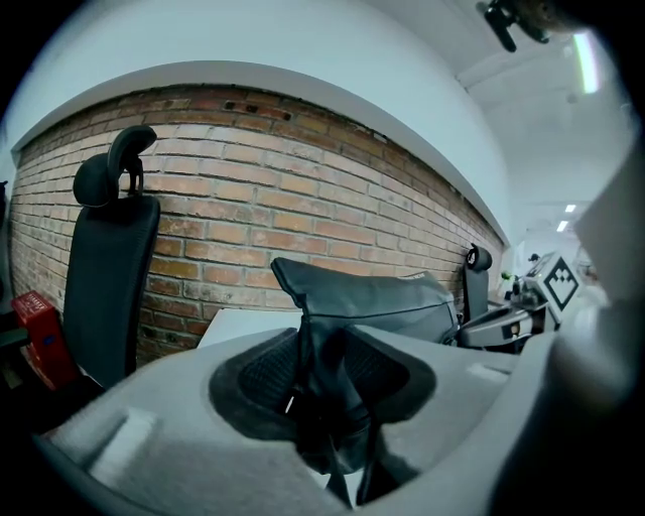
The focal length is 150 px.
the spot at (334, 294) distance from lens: 11 centimetres
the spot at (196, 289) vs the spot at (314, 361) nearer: the spot at (314, 361)
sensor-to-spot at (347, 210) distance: 49 centimetres
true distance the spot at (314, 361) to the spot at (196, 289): 45 centimetres
